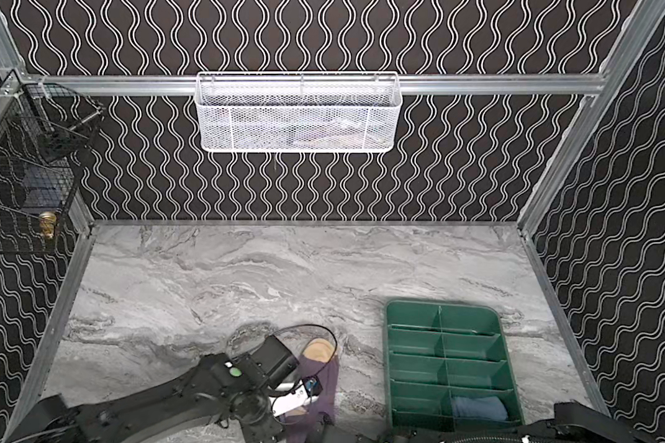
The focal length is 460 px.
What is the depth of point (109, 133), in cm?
107.3
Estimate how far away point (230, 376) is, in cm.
61.0
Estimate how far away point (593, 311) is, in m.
0.995
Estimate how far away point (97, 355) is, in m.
0.994
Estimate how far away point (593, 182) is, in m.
1.007
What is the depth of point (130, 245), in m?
1.189
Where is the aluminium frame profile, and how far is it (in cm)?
(6, 48), 87.7 cm
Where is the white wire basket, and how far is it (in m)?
(230, 111), 0.871 m
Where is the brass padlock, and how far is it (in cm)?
(47, 218), 83.7 cm
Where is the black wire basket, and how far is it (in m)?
(17, 194), 0.948 m
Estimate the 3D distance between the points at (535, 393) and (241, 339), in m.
0.613
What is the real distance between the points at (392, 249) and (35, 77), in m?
0.884
